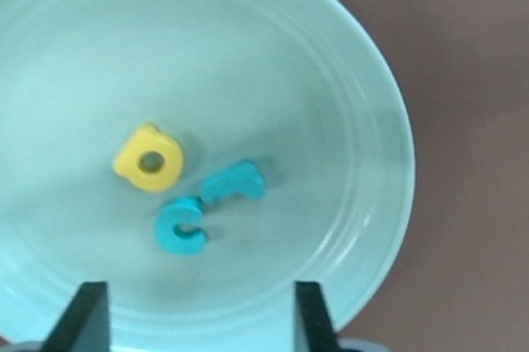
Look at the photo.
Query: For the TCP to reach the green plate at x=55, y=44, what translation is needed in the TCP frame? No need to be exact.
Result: Left by 6 centimetres / up by 8 centimetres / forward by 6 centimetres.
